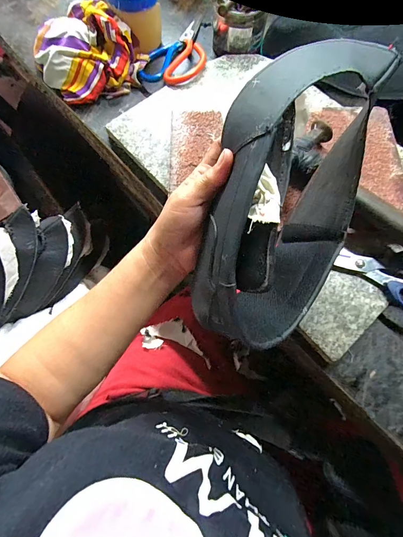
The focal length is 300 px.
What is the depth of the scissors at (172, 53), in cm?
47.6
